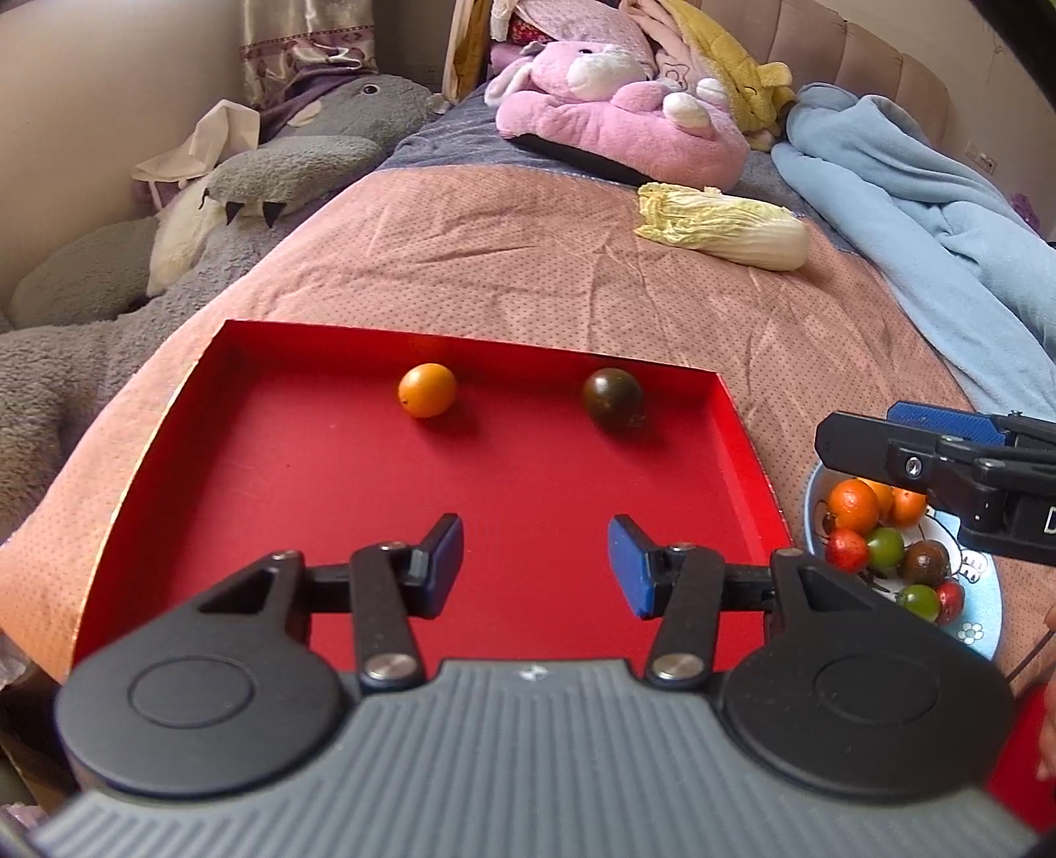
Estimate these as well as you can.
Width-wise, the small glossy orange fruit at 427,391 comes in at thirty-four millimetres.
The dark round fruit at 614,400 is roughly thirty-seven millimetres across.
Out of the light blue fleece blanket at 882,162 and the small glossy orange fruit at 427,391, closest to the camera is the small glossy orange fruit.
